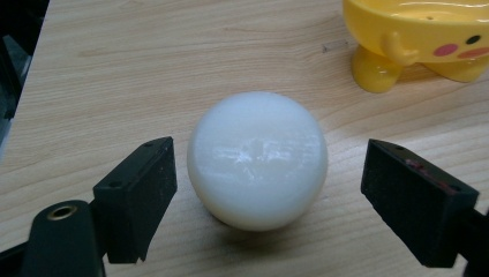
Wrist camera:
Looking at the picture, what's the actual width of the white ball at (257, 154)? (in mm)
About 62 millimetres.
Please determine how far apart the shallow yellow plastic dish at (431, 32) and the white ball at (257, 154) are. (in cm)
Straight line: 10.6 centimetres.
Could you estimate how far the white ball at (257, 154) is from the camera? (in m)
Close to 0.107 metres.
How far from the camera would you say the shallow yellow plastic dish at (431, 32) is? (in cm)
Roughly 12.2 centimetres.
